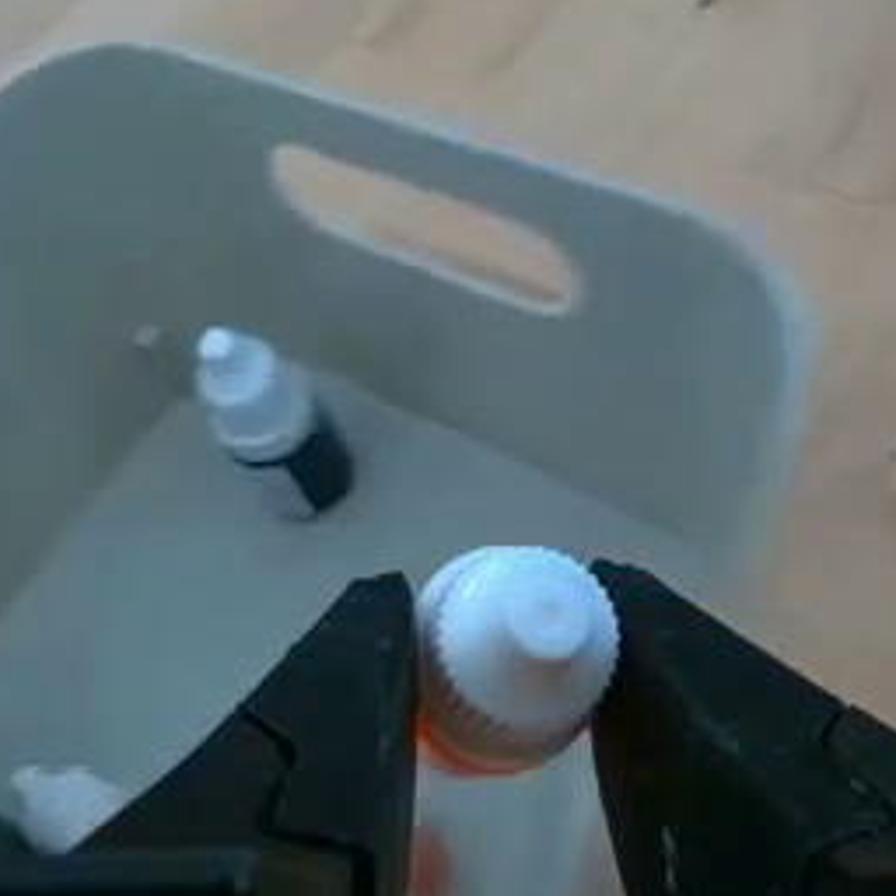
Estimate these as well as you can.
estimated 3D distance, the white cap near (519,631) to the bottle near (260,407)	11.3 cm
the bottle near (260,407) camera depth	19.0 cm
the bottle near (260,407) grasp width	1.8 cm
measured depth of the white cap near (519,631)	8.3 cm
